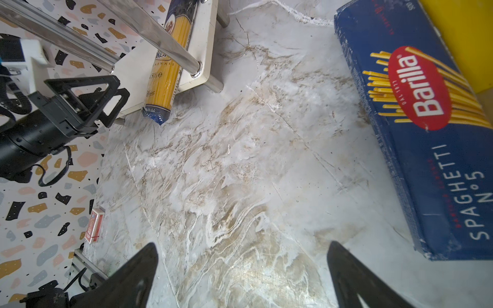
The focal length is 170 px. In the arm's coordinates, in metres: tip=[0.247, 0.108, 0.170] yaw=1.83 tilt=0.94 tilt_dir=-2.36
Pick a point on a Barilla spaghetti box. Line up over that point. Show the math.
Barilla spaghetti box: pixel (426, 133)
Going straight down, the gripper lands at: (311, 228)
Error right in the image ≈ 0.115 m
Error up in the image ≈ 0.079 m
Image right, in the arm's axes = (cos(yaw), sin(yaw)) = (cos(1.83), sin(1.83)) = (-0.256, 0.967)
Image up, in the arm's axes = (-sin(yaw), cos(yaw)) = (-0.967, -0.256)
Move = error right × image right + error up × image up = 0.115 × (-0.256, 0.967) + 0.079 × (-0.967, -0.256) = (-0.106, 0.091) m
New position = tip + move = (0.247, 0.108) + (-0.106, 0.091) = (0.141, 0.199) m
Distance to move = √((-0.106)² + 0.091²) = 0.140 m
Lined up to begin with (within 0.02 m)? 0.140 ≥ 0.02, so no
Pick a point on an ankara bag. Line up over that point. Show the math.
Ankara bag: pixel (166, 72)
Going straight down, the gripper lands at: (311, 228)
Error right in the image ≈ -0.211 m
Error up in the image ≈ 0.258 m
Image right, in the arm's axes = (cos(yaw), sin(yaw)) = (cos(1.83), sin(1.83)) = (-0.256, 0.967)
Image up, in the arm's axes = (-sin(yaw), cos(yaw)) = (-0.967, -0.256)
Move = error right × image right + error up × image up = -0.211 × (-0.256, 0.967) + 0.258 × (-0.967, -0.256) = (-0.195, -0.270) m
New position = tip + move = (0.247, 0.108) + (-0.195, -0.270) = (0.052, -0.162) m
Distance to move = √((-0.195)² + (-0.270)²) = 0.333 m
Lined up to begin with (within 0.02 m)? 0.333 ≥ 0.02, so no
